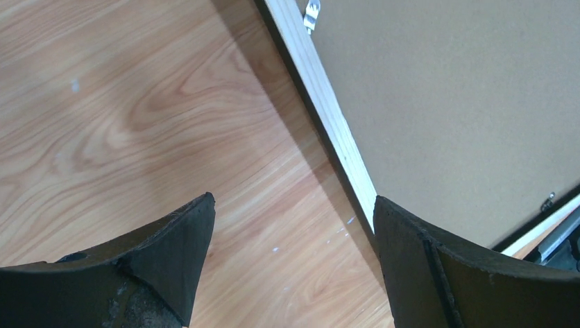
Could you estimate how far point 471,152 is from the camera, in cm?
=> 28.3 centimetres
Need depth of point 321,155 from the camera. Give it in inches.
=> 9.3 inches
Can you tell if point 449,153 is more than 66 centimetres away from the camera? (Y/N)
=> N
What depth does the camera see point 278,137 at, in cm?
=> 22.2 centimetres
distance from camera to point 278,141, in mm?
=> 222 millimetres
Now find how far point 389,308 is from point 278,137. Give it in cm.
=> 21.6 centimetres
